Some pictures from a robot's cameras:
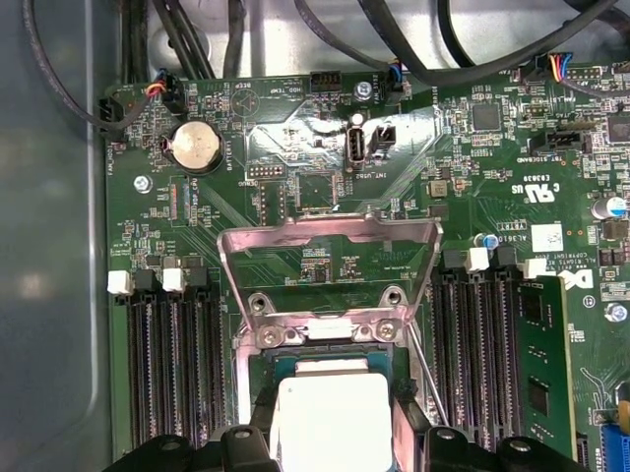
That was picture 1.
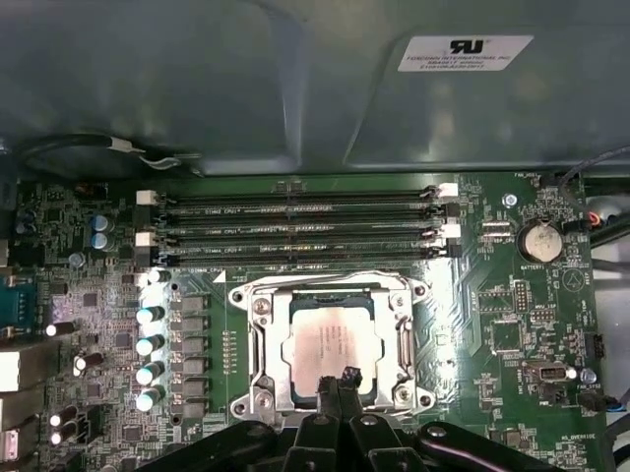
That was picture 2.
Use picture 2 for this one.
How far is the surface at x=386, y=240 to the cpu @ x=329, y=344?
6.1 cm
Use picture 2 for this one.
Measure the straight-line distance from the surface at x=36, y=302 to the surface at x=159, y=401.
8.1 cm
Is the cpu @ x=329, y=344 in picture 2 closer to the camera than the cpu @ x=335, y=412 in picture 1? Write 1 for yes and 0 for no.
0
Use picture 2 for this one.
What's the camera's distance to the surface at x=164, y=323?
20.0 cm
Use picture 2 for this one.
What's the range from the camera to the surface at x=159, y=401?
19.6 cm
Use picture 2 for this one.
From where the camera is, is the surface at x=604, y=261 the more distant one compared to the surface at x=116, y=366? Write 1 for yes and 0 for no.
1
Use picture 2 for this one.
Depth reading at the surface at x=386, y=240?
20.6 cm
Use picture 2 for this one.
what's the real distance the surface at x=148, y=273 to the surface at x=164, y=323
2.7 cm
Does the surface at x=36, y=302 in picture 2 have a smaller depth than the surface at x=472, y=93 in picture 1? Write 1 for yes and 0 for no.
0
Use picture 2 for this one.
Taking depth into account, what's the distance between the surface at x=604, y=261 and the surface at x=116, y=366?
27.8 cm
